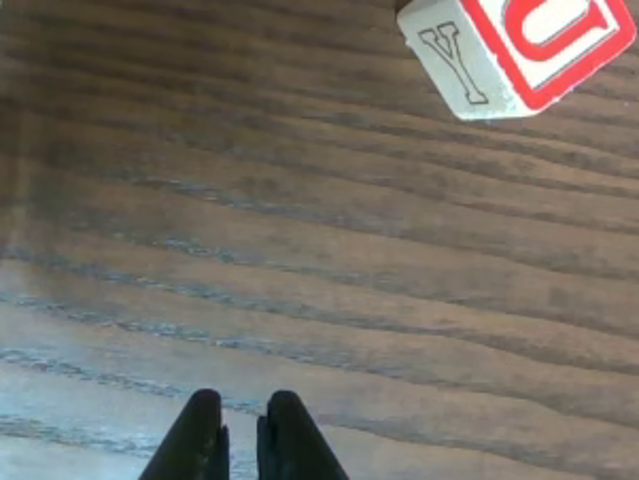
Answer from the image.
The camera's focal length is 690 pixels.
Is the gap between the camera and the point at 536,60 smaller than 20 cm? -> yep
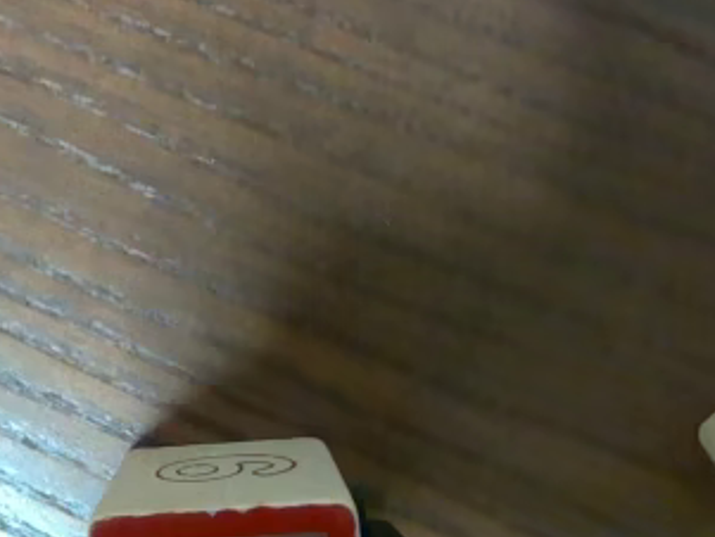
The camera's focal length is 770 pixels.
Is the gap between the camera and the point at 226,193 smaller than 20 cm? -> yep
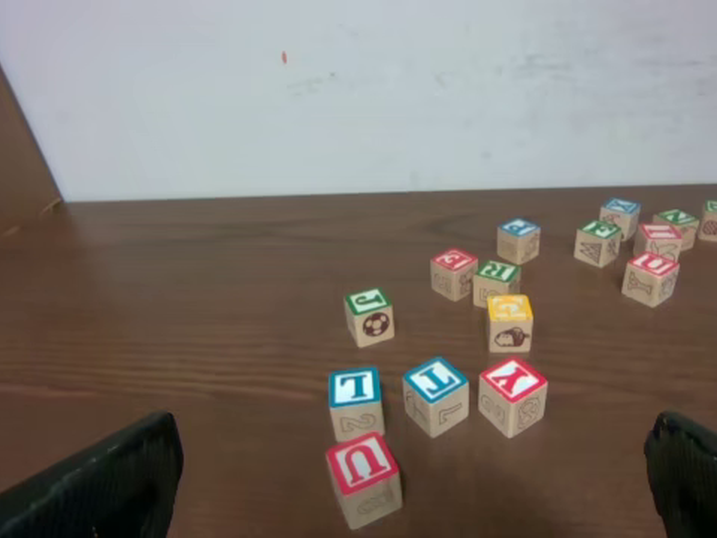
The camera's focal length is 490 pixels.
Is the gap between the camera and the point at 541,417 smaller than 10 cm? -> nope
